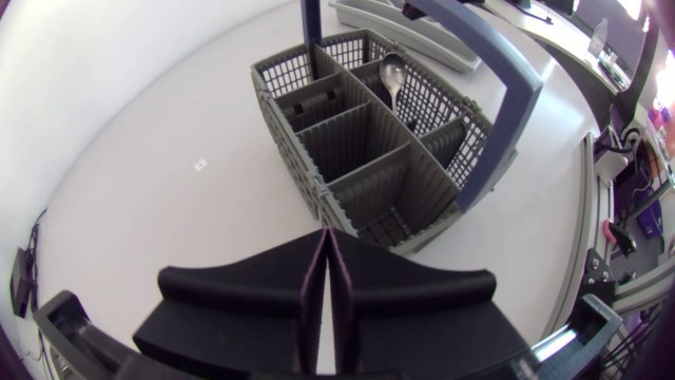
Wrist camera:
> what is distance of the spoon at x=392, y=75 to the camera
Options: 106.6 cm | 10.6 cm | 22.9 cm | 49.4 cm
22.9 cm
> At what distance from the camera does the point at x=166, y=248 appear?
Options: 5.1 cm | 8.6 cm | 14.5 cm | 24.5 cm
24.5 cm
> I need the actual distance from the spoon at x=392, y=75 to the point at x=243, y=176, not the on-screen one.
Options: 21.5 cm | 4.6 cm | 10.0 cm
21.5 cm
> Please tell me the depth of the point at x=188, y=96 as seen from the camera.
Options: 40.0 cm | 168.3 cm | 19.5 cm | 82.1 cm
40.0 cm
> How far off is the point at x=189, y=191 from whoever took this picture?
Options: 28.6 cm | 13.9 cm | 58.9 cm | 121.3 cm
28.6 cm
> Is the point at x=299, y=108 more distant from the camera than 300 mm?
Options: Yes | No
No
